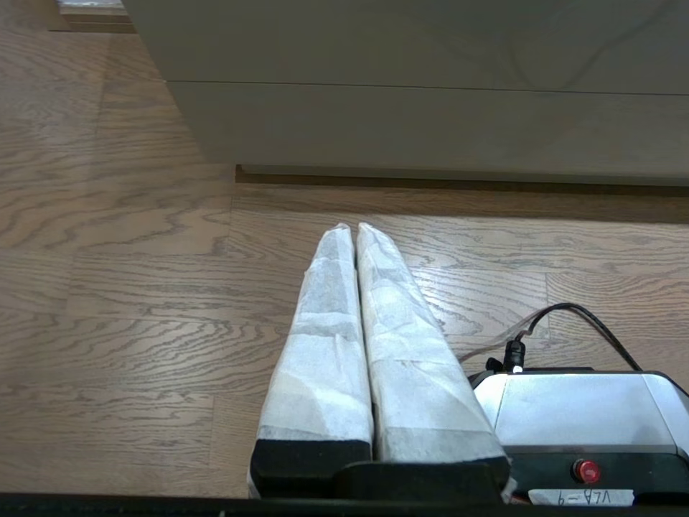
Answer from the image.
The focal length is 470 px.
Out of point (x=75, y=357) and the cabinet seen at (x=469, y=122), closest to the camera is the cabinet seen at (x=469, y=122).
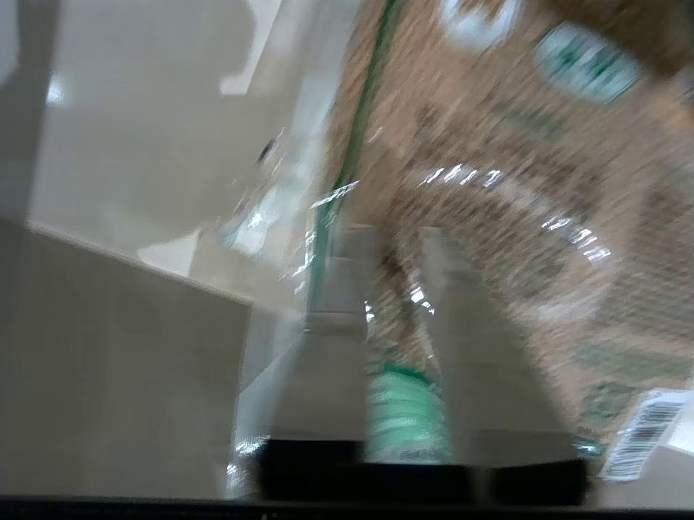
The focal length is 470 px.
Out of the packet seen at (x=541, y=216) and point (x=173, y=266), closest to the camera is the packet seen at (x=541, y=216).
